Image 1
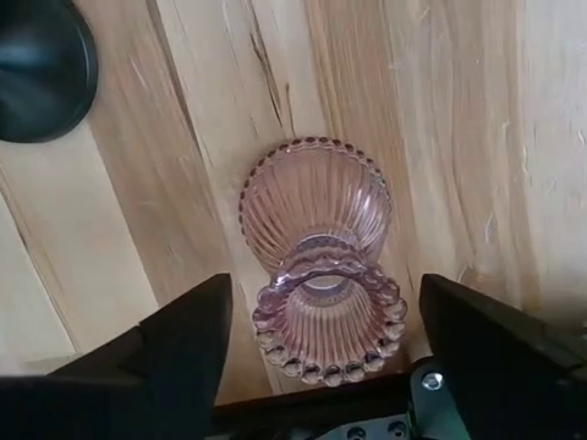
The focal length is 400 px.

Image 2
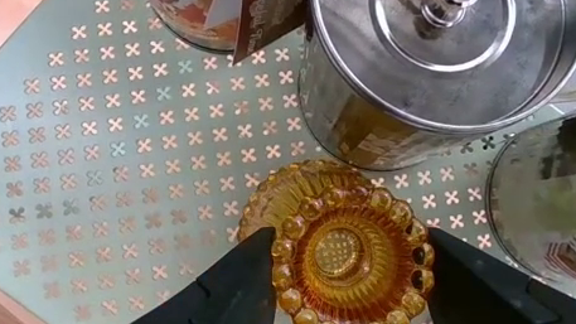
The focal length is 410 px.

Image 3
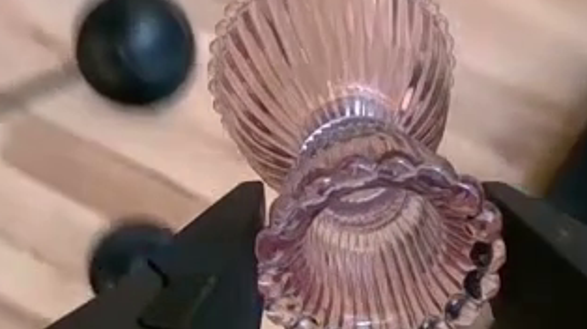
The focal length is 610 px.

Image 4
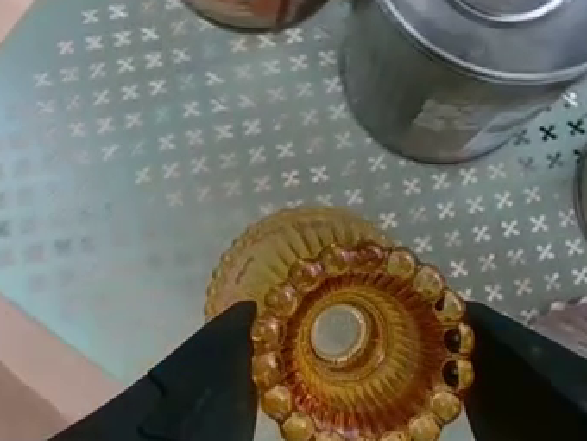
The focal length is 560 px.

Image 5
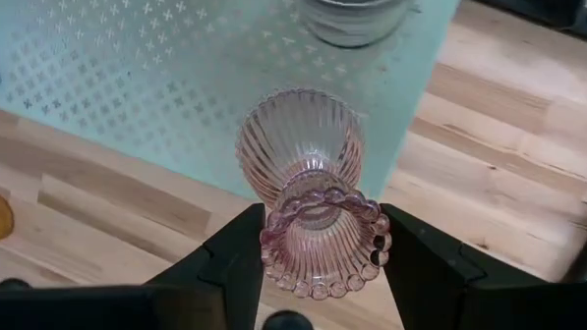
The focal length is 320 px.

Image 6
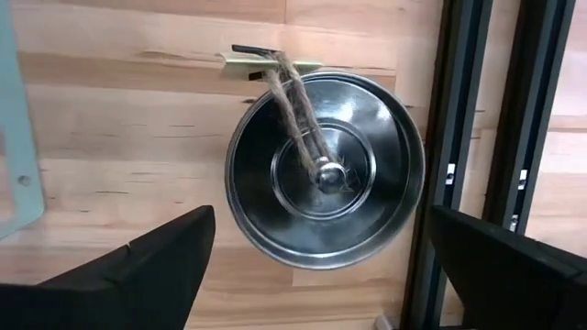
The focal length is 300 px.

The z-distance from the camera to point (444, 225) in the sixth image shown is 97mm.
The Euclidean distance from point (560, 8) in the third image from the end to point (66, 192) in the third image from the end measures 183mm.
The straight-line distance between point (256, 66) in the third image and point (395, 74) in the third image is 35mm.
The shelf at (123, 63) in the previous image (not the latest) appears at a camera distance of 239mm.
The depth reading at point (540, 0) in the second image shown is 110mm.
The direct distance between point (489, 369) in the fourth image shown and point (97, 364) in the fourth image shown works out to 168mm.
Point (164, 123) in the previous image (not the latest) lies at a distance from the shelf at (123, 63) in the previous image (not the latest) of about 55mm.
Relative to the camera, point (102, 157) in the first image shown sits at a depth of 184mm.
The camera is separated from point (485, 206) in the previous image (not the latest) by 355mm.
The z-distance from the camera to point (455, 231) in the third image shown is 103mm.
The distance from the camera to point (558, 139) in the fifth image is 334mm.
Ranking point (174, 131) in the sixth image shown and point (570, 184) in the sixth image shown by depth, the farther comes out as point (570, 184) in the sixth image shown.
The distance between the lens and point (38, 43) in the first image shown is 160mm.
